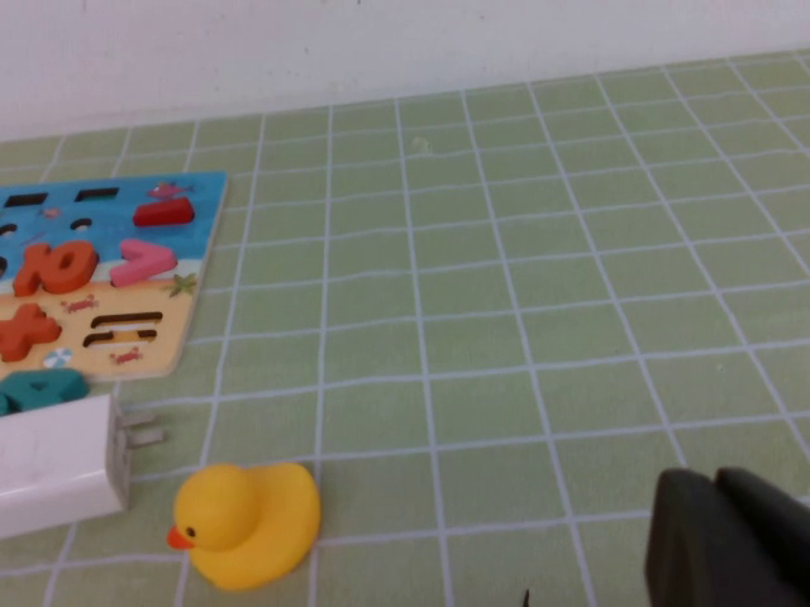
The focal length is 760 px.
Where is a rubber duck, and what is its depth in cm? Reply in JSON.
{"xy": [247, 521], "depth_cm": 24.2}
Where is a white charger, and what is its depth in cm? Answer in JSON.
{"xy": [57, 467], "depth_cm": 26.4}
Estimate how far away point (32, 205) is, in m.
0.419
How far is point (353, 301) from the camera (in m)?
0.349
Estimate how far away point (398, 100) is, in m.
0.481
